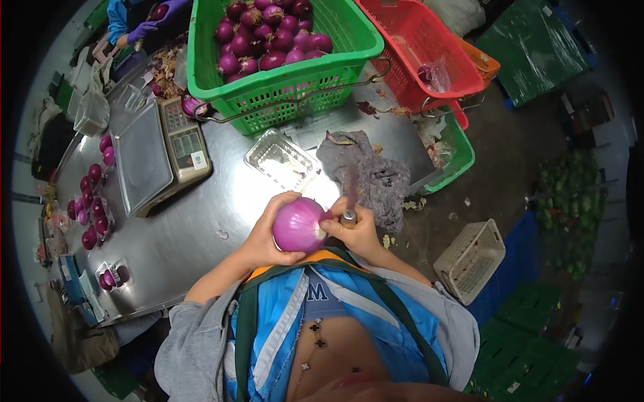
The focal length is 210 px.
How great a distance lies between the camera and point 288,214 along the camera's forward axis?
29.3 cm

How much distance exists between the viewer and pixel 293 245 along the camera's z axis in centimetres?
28.4

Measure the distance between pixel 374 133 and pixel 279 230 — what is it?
489 mm

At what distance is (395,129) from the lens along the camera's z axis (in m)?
0.655

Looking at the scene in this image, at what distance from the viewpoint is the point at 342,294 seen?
0.740 feet

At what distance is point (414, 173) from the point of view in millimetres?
650

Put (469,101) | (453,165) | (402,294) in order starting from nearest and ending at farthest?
(402,294) → (453,165) → (469,101)

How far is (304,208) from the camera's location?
0.293 meters

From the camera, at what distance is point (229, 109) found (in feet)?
1.291

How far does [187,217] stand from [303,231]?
49.7 centimetres

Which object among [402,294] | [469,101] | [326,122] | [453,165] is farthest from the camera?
[469,101]

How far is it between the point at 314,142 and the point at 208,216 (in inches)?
15.90

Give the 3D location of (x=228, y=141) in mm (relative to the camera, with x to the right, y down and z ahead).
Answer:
(-323, -169, 589)

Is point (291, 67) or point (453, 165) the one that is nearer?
point (291, 67)

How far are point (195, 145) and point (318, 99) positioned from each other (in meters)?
0.407

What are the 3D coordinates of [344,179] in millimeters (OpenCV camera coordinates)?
(41, -40, 554)

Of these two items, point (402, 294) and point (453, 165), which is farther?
point (453, 165)

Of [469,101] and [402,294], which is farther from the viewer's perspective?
[469,101]

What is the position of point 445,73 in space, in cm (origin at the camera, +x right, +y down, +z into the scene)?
(61.3, -63.8, 81.9)

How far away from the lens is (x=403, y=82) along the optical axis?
70.7 centimetres

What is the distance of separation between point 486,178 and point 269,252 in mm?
2434

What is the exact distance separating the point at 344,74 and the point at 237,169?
1.335ft

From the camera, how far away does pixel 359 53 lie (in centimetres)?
33.7
